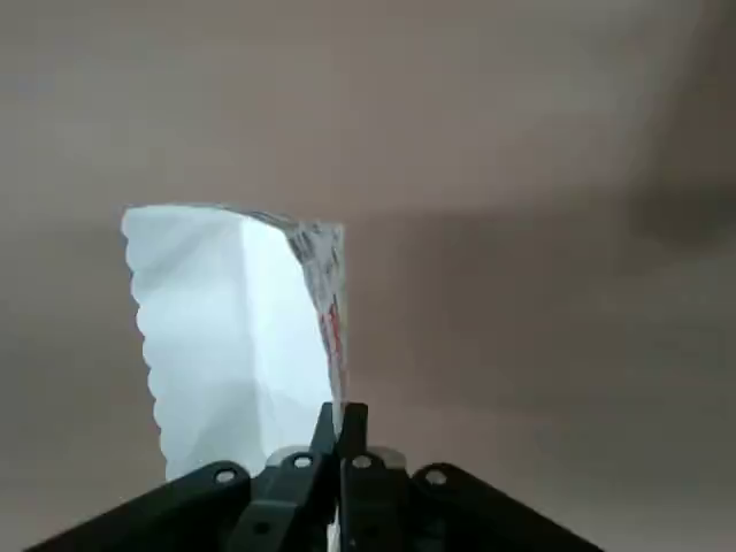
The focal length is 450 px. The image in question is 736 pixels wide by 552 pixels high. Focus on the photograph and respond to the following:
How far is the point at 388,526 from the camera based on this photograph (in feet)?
0.259

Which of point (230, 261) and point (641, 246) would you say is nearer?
point (230, 261)

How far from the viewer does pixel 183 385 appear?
0.596 ft

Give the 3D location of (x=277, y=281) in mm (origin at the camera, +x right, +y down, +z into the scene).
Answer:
(-35, 0, 171)

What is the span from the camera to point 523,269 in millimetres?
276

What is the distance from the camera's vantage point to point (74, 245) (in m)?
0.306

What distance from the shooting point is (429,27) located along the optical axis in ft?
0.819

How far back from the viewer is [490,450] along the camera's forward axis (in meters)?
0.309

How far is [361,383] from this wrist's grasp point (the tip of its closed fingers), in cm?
15.2

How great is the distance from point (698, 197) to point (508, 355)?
14.4 centimetres

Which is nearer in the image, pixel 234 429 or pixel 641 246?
pixel 234 429

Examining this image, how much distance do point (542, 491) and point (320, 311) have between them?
0.855 ft

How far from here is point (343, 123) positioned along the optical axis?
0.268m

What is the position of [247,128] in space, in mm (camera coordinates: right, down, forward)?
(-75, -95, 274)

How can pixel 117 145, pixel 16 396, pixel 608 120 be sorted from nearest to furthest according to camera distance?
pixel 608 120 → pixel 117 145 → pixel 16 396

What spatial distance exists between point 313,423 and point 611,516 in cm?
25.5

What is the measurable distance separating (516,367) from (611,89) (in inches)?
6.87

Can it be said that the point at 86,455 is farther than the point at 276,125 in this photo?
Yes

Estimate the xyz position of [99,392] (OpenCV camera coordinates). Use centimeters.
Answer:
(-20.3, 8.3, 33.3)

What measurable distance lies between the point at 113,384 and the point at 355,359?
0.185 metres

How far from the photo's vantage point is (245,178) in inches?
11.10

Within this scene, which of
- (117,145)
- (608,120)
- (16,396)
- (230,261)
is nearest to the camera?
(230,261)

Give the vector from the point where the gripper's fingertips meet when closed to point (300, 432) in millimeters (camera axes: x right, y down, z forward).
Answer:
(-21, 12, 30)

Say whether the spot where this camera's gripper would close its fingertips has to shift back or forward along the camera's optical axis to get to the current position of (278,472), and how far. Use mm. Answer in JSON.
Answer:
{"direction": "back", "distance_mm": 51}

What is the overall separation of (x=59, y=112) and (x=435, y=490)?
323mm

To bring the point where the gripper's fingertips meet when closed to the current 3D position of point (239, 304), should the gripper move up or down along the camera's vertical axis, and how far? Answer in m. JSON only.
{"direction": "up", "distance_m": 0.042}

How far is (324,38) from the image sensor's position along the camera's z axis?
257 mm
